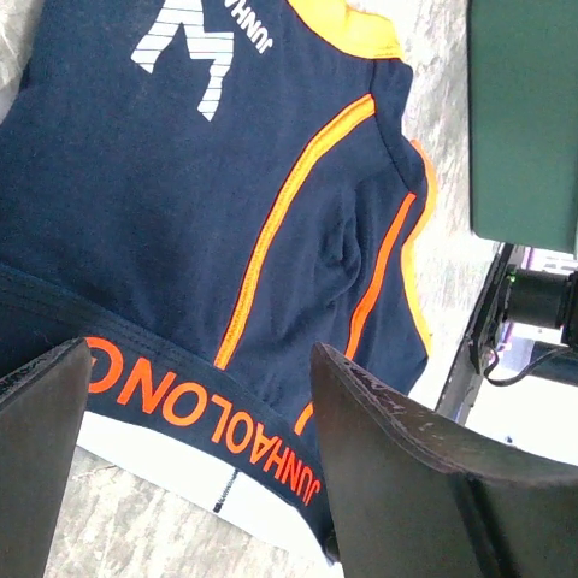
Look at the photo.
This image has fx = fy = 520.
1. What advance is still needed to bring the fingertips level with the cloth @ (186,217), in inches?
1.9 inches
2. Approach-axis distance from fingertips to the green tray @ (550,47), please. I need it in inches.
10.3 inches
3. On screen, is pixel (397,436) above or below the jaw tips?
below
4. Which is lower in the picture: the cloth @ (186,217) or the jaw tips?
the jaw tips
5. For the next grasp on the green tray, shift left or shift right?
right
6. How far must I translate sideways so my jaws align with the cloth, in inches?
0.2 inches to the left
